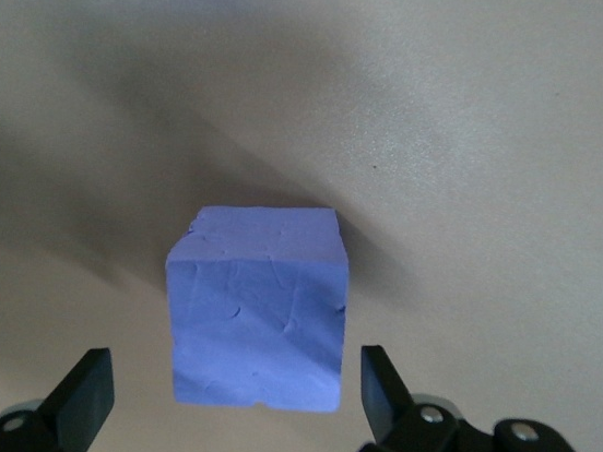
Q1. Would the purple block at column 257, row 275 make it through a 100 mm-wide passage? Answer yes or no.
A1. Yes

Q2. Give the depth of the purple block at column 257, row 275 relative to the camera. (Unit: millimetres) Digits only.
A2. 137

